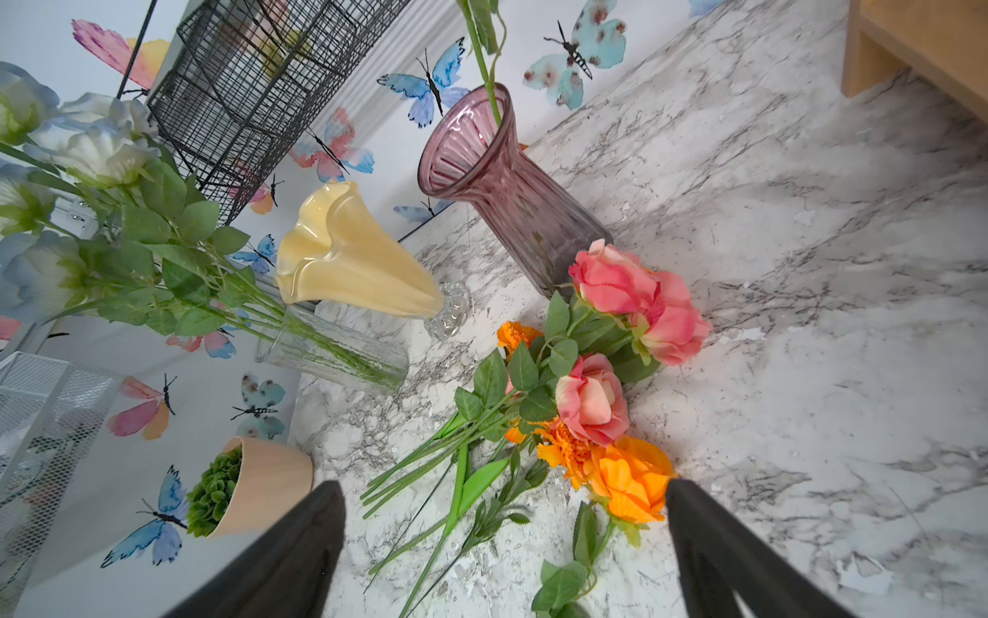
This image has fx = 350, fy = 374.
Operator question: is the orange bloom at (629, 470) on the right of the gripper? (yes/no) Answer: Yes
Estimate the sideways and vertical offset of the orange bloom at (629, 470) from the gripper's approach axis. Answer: 98 millimetres right and 131 millimetres down.
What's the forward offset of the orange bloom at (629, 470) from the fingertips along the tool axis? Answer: Roughly 120 millimetres.
